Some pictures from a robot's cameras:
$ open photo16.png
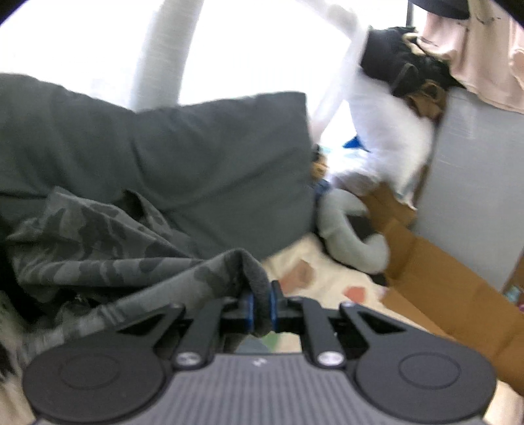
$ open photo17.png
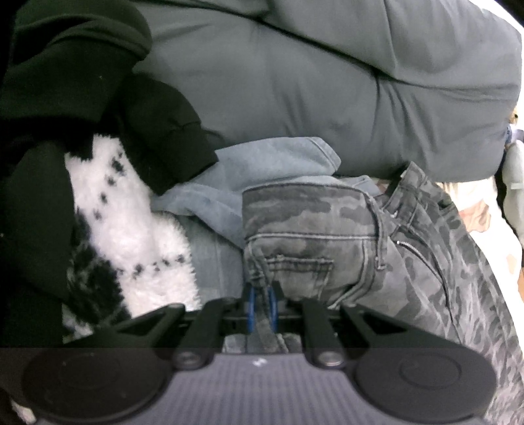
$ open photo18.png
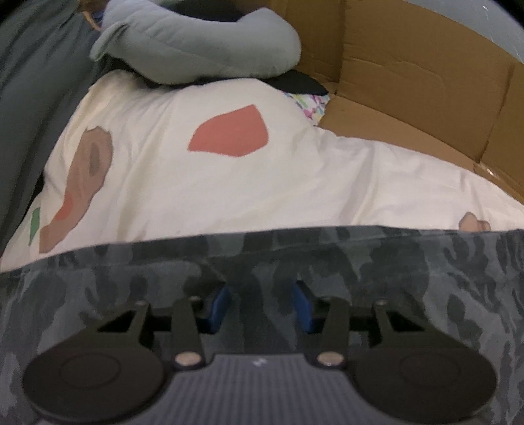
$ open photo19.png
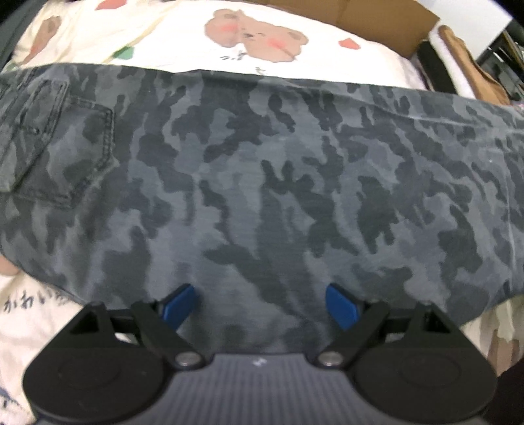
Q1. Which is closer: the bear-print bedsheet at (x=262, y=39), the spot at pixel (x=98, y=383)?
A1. For the bear-print bedsheet at (x=262, y=39) versus the spot at pixel (x=98, y=383), closer to the camera is the spot at pixel (x=98, y=383).

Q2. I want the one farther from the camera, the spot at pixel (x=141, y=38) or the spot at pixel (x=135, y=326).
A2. Of the spot at pixel (x=141, y=38) and the spot at pixel (x=135, y=326), the one farther from the camera is the spot at pixel (x=141, y=38).

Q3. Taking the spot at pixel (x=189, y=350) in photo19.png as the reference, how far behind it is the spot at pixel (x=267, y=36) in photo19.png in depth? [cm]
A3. The distance from the camera to the spot at pixel (x=267, y=36) in photo19.png exceeds that to the spot at pixel (x=189, y=350) in photo19.png by 27.5 cm.

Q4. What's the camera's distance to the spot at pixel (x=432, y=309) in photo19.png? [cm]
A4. The spot at pixel (x=432, y=309) in photo19.png is at a depth of 7.4 cm.

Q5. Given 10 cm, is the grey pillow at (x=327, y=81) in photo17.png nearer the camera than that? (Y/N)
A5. N

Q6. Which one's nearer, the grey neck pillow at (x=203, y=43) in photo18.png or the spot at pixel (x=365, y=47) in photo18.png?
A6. Of the grey neck pillow at (x=203, y=43) in photo18.png and the spot at pixel (x=365, y=47) in photo18.png, nearest the camera position is the grey neck pillow at (x=203, y=43) in photo18.png.

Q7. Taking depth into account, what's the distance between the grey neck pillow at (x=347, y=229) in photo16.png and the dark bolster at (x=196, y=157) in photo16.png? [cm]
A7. The straight-line distance between the grey neck pillow at (x=347, y=229) in photo16.png and the dark bolster at (x=196, y=157) in photo16.png is 43.4 cm.

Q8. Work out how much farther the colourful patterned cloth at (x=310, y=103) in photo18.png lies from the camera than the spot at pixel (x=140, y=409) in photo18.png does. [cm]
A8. The colourful patterned cloth at (x=310, y=103) in photo18.png is more remote from the camera than the spot at pixel (x=140, y=409) in photo18.png by 26.1 cm.

